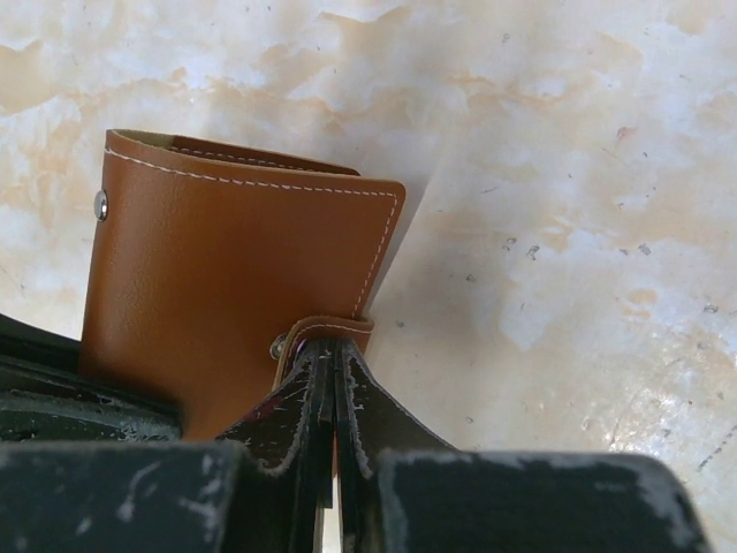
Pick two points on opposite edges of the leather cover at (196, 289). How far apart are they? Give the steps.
Actual size ≈ 7.3 cm
Opposite edges: (90, 271), (362, 319)
Apparent size = sqrt((362 - 90)^2 + (319 - 271)^2) = 276 px
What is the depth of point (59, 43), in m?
0.20
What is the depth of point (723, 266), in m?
0.13
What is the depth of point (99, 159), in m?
0.19
